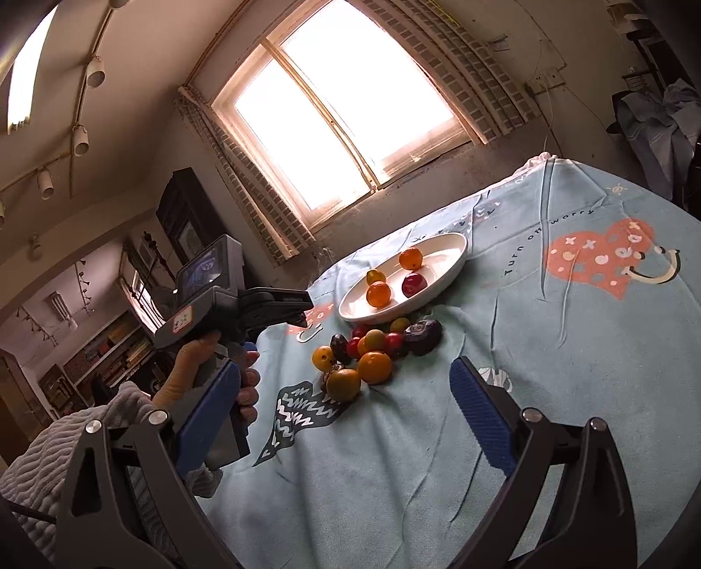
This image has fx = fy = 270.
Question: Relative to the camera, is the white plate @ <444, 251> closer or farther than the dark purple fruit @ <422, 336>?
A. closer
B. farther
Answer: B.

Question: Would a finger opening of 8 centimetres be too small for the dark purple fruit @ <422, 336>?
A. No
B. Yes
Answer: A.

